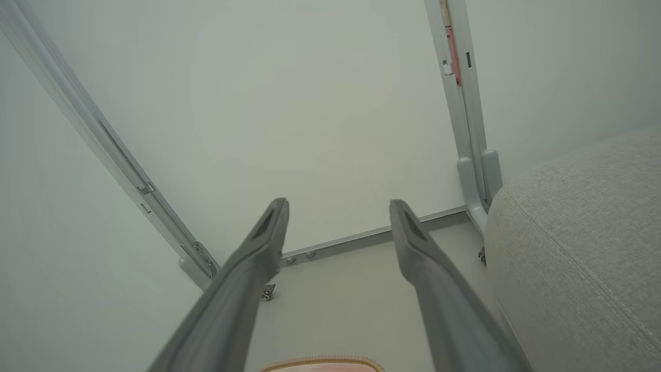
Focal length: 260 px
Of the seat @ (578,248) and the spot at (420,284), is the latter farther from the camera? True or false?
Answer:
false
The spot at (408,190) is it farther from camera than the spot at (326,345)? True or false?
Answer:
true
does the spot at (449,139) sit further than 400 mm away from the lens
True or false?
Answer:
true
What distance separates the spot at (304,25) from the camera in millimeters? A rough figure will do.
Answer:
about 602 mm
How long would a straight line from the spot at (507,122) to the seat @ (578,248) be in millimeters? A rough figure will do.
Answer:
about 496 mm
What is the distance between the camera and the spot at (407,90) in millimeters? A rough figure will do.
Answer:
about 642 mm
The spot at (507,122) is how far from the camera in millimeters? A rough figure will do.
Answer:
about 646 mm
